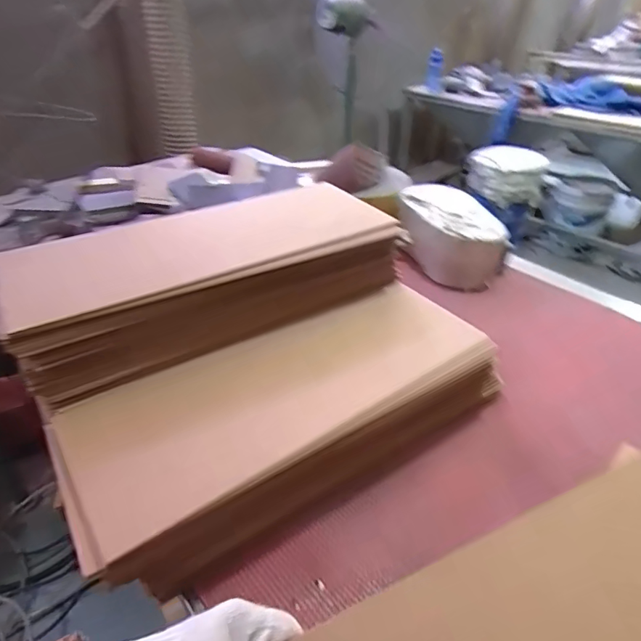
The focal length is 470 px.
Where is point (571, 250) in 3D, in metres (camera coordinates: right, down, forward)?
(1.279, -0.355, 2.385)

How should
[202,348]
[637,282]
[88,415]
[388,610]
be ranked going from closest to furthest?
[388,610], [88,415], [202,348], [637,282]

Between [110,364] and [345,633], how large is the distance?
0.37m

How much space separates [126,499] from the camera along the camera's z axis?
0.52m

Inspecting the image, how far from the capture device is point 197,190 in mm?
1037

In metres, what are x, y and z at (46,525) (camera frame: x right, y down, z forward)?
(-0.688, 0.515, 1.179)

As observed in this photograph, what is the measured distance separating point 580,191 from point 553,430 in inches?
76.68

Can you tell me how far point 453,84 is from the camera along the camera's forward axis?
2535 millimetres

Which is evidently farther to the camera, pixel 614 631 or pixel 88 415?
pixel 88 415

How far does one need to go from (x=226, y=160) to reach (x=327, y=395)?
0.82 m

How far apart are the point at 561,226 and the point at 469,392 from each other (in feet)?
6.65

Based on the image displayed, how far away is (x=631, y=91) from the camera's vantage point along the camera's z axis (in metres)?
2.20

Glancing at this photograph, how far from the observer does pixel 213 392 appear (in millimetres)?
568

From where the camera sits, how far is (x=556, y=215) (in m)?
2.31

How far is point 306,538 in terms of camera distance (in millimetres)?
534

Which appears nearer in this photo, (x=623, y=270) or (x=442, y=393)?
(x=442, y=393)

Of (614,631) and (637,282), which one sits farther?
(637,282)

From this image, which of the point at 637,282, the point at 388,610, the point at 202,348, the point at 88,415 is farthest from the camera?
the point at 637,282

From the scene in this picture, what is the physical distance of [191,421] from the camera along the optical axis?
558 millimetres

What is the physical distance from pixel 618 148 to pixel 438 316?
2207 mm

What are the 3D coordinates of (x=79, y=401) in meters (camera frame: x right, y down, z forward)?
(-0.276, 0.092, 0.539)

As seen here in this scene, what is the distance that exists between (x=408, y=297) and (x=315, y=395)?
0.25m

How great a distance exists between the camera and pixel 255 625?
0.35 metres
